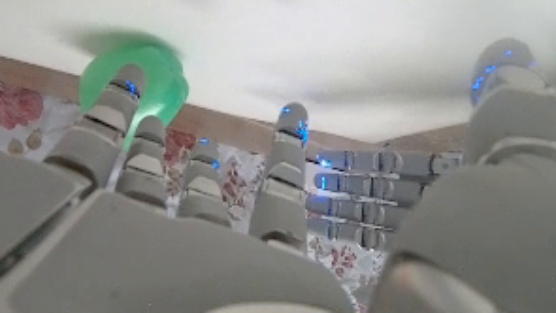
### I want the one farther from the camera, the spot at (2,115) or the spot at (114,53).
The spot at (2,115)

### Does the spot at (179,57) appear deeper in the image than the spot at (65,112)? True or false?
False

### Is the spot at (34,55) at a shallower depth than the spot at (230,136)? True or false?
True

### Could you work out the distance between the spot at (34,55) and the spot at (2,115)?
19.8 centimetres

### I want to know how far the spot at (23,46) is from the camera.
32.0 centimetres

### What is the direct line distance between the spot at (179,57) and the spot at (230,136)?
37.0 centimetres

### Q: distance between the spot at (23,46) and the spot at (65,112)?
22.6 centimetres

